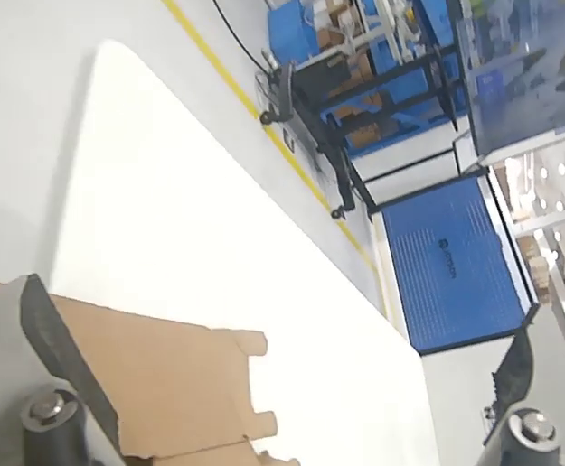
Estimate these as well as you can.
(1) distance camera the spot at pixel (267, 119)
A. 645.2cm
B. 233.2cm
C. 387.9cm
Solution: B. 233.2cm
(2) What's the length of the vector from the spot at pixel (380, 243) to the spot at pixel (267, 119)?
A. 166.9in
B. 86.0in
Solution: B. 86.0in
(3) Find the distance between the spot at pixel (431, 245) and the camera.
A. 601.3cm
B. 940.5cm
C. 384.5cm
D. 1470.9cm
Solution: C. 384.5cm
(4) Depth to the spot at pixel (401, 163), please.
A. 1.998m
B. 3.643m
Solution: B. 3.643m
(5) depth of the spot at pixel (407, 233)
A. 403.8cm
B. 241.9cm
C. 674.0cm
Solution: A. 403.8cm
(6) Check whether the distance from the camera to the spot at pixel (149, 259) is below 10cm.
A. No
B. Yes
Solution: A. No
